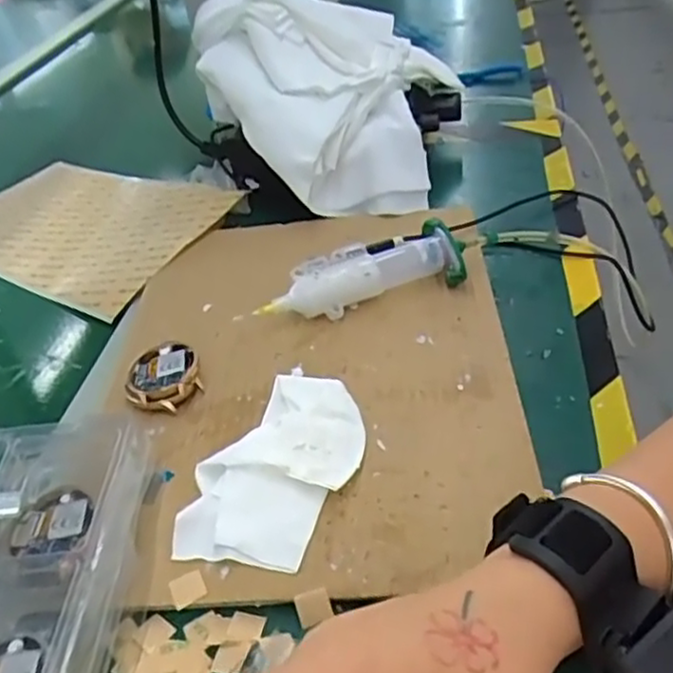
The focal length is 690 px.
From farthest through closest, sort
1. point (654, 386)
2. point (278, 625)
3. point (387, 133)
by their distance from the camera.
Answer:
point (654, 386), point (387, 133), point (278, 625)

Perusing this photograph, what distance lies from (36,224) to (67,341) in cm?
21.3

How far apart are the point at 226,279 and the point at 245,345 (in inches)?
3.63

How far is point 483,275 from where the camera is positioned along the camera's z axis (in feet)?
1.589

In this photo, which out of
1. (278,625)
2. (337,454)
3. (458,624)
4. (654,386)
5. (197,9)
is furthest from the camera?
(654,386)

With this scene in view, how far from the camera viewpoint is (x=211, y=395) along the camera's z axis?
42.1cm

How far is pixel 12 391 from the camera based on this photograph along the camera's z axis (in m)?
0.486

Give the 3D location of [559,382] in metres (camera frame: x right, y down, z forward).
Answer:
(0.133, 0.027, 0.408)

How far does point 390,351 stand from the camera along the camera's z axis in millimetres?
434

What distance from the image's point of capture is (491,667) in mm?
209

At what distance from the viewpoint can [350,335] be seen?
448 millimetres

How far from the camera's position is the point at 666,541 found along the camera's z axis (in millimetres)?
267

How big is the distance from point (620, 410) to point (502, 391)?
0.066m

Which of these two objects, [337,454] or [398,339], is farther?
[398,339]

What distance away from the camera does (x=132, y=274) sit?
547 millimetres

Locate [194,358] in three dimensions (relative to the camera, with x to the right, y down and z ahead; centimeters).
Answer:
(-8.8, 1.3, 42.7)

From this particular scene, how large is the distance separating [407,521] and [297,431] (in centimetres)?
7.8

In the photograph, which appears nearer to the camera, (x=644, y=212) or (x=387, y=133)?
(x=387, y=133)

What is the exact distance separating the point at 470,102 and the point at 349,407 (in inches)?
16.14

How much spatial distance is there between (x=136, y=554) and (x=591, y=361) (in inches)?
11.18

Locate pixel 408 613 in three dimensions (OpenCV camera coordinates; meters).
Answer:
(0.024, 0.092, 0.230)

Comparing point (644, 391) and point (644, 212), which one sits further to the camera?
point (644, 212)

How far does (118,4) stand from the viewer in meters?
1.608
